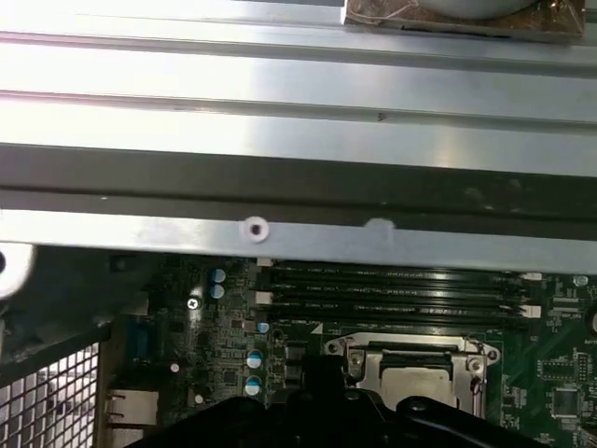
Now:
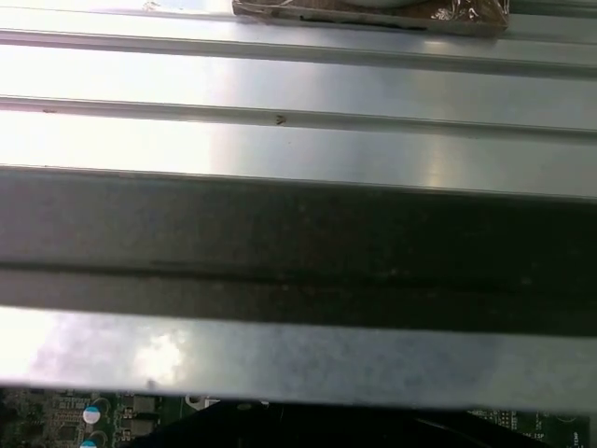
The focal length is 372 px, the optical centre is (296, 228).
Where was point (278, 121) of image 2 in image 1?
[379, 118]
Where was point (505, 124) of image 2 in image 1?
[576, 121]
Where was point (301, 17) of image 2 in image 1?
[402, 27]
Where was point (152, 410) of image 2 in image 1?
[298, 358]
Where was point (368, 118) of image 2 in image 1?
[459, 116]
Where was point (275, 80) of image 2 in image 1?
[379, 83]
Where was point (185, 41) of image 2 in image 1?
[300, 47]
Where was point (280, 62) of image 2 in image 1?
[383, 66]
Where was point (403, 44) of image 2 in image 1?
[488, 50]
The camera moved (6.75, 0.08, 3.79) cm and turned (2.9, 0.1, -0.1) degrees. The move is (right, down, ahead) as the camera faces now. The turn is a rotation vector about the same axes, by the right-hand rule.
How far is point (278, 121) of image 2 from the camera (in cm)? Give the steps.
In image 1: (379, 118)
Lens distortion: small
With the camera's turn undone = (379, 118) rotated by (-2.9, -0.1, 0.1) degrees = (377, 138)
Shift in x = 377 - 278 = 99 px
Pixels from centre = 377 - 296 = 81 px
Depth = (focal length × move right - pixels from centre × move ahead) / shift = (372 × 6.75 - 81 × 3.79) / 99 = (2511 - 306.99) / 99 = 2204.01 / 99 = 22.3 cm
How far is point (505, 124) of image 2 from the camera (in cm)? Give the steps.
In image 1: (576, 121)
Lens distortion: small
With the camera's turn undone = (576, 121) rotated by (-2.9, -0.1, 0.1) degrees = (572, 142)
Shift in x = 572 - 505 = 67 px
Pixels from centre = 572 - 296 = 276 px
Depth = (focal length × move right - pixels from centre × move ahead) / shift = (372 × 6.75 - 276 × 3.79) / 67 = (2511 - 1046.04) / 67 = 1464.96 / 67 = 21.9 cm
